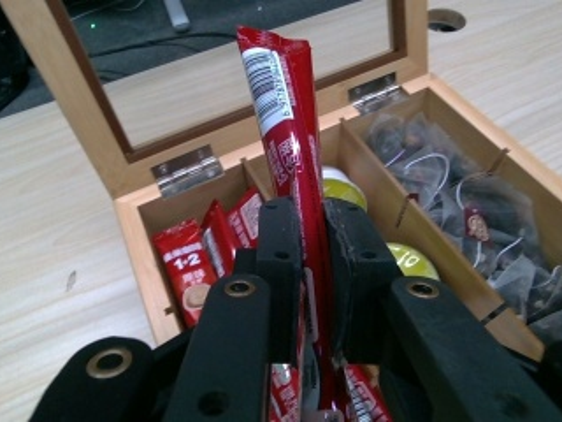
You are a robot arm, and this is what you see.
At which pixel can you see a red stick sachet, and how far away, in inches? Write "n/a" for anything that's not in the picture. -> 290,132, 4.3 inches
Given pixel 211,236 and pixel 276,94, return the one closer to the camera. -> Pixel 276,94 is closest.
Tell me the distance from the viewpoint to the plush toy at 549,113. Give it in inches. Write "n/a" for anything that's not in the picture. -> n/a
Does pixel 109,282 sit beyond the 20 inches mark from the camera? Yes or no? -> No
